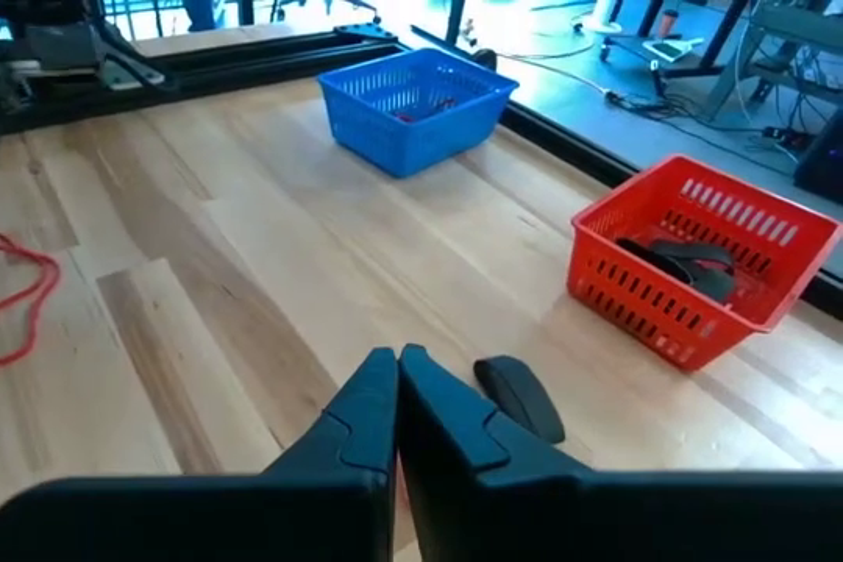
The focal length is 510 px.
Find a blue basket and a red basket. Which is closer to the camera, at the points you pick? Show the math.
Blue basket: at (414, 102), depth ≈ 52.5 cm
Red basket: at (684, 203), depth ≈ 38.0 cm
Comparison: 38.0 < 52.5
Answer: red basket
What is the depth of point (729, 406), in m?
0.282
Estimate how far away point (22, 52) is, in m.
0.257
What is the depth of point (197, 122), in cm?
47.5
